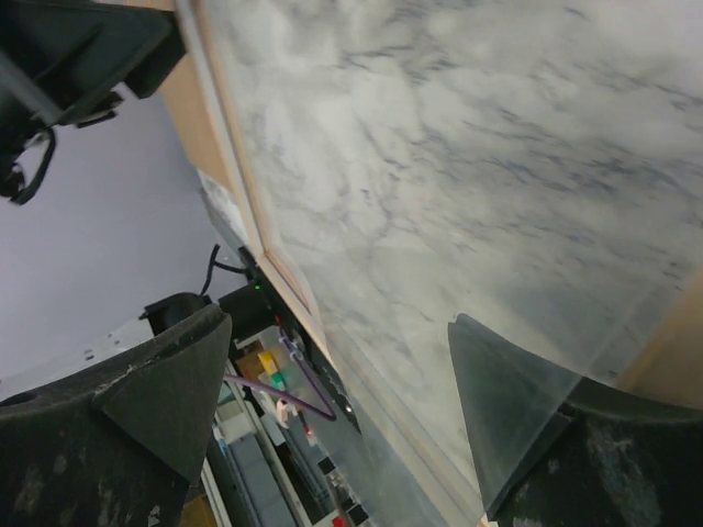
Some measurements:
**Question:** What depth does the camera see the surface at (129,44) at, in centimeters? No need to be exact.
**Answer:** about 25 centimeters

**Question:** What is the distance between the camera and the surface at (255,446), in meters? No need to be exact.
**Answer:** about 2.34 meters

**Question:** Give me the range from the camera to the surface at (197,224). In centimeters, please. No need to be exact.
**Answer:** about 77 centimeters

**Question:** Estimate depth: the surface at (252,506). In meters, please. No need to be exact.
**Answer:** about 2.10 meters

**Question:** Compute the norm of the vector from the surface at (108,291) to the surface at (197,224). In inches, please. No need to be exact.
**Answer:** about 8 inches

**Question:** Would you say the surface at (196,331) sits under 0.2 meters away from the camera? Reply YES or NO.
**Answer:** YES

